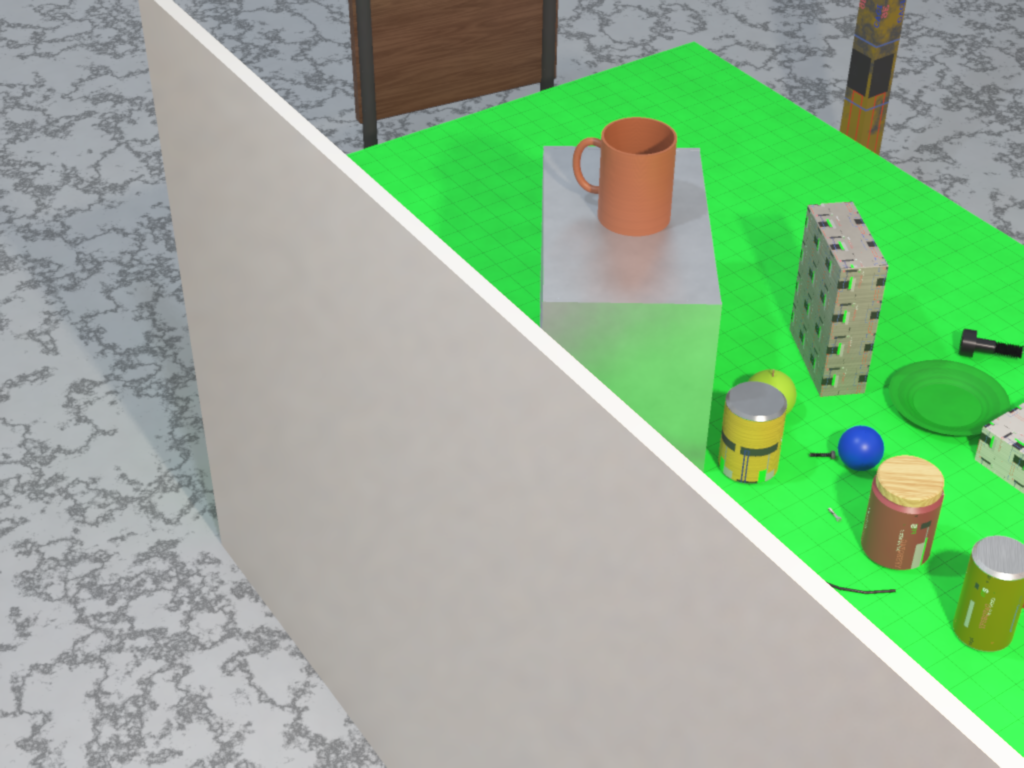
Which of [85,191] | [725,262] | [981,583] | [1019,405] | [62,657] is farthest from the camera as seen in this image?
[85,191]

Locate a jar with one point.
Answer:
(903, 512)

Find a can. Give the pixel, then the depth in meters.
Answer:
(991, 594), 1.700 meters

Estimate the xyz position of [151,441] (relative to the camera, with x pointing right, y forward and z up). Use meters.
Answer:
(-0.705, 3.118, -0.112)

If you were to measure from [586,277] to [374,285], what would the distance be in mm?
249

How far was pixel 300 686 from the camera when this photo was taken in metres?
2.65

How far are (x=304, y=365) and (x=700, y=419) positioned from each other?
57.3 centimetres

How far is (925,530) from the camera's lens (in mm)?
1811

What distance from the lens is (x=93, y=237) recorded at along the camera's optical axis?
3665 millimetres

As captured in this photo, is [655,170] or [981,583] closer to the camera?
[981,583]

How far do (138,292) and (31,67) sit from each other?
1.13m

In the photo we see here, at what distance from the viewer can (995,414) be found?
2.05 m

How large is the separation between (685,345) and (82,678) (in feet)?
4.36

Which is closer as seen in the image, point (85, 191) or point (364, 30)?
point (364, 30)

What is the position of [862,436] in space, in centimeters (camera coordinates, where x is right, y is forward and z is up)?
(42.9, 195.3, -6.4)

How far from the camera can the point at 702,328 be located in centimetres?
184.0

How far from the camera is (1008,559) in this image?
169.8cm

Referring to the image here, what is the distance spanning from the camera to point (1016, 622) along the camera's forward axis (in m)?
1.74

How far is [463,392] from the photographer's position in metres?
1.77
